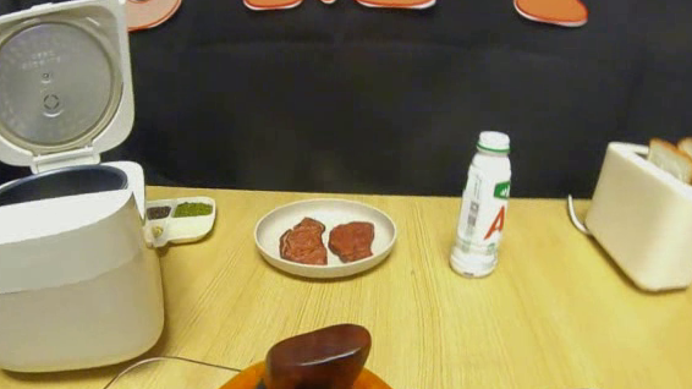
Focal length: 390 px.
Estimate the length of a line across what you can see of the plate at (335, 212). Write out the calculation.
Physical size ≈ 19.8 cm
Edges: (254, 238), (395, 238)
Apparent size = 395 - 254 = 141 px
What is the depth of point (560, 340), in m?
0.302
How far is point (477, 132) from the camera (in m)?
0.684
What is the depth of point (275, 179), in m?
0.823
